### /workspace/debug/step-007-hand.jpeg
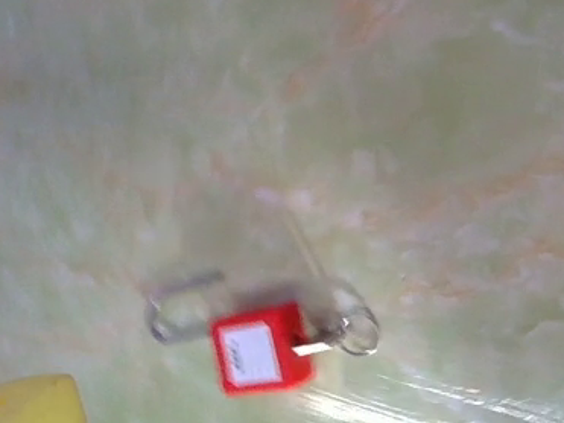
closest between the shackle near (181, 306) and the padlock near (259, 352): The padlock.
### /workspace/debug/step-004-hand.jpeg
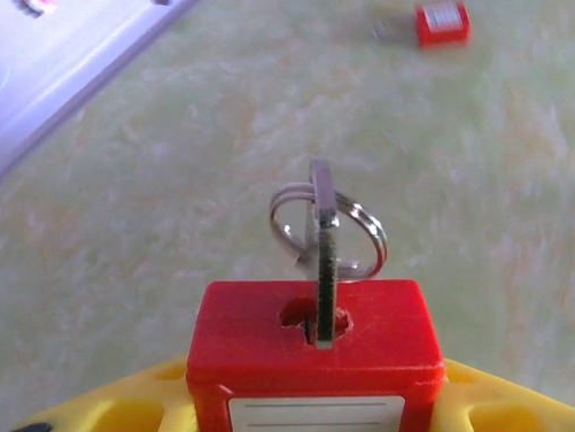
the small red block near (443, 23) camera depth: 16 inches.
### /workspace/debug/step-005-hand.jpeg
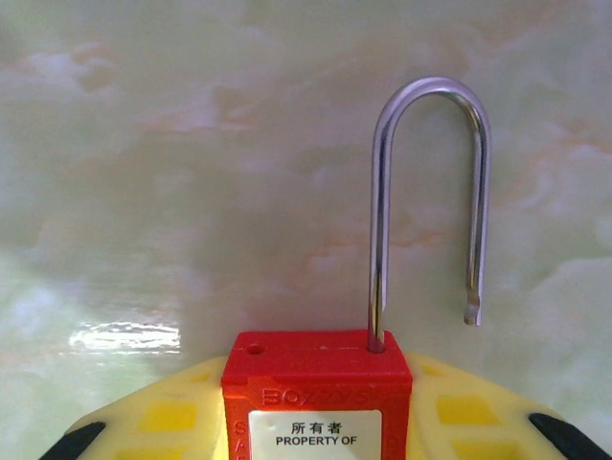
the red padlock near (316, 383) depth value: 3 inches.
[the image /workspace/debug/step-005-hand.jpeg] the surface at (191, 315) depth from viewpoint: 4 inches.
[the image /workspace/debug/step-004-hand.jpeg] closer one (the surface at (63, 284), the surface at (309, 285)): The surface at (309, 285).
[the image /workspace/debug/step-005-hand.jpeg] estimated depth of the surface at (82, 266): 3 inches.
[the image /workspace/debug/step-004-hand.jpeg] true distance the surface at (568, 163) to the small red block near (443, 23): 7 inches.
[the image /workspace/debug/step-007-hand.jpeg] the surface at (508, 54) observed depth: 9 inches.
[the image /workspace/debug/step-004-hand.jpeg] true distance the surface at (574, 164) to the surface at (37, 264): 17 inches.
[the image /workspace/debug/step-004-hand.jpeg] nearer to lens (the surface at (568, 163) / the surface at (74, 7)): The surface at (568, 163).
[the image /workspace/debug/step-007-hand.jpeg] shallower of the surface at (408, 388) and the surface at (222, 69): The surface at (408, 388).
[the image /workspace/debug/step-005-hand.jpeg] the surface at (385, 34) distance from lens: 3 inches.
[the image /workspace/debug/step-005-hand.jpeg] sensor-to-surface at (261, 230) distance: 3 inches.
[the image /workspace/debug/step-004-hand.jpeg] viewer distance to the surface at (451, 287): 12 inches.
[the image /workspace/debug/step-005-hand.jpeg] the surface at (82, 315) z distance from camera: 4 inches.
